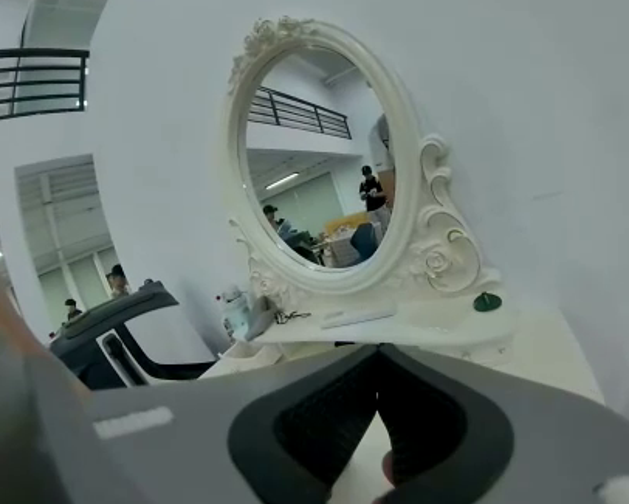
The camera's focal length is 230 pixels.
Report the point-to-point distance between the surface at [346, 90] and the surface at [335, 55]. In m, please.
0.084 meters
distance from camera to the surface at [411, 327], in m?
0.415 meters
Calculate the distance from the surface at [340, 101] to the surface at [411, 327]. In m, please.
0.503 meters
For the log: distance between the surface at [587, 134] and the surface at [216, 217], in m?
0.982 meters
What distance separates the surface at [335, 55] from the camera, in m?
0.413 meters
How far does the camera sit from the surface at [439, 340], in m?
0.350 meters
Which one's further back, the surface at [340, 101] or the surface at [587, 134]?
the surface at [340, 101]
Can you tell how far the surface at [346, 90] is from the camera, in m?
0.444 meters
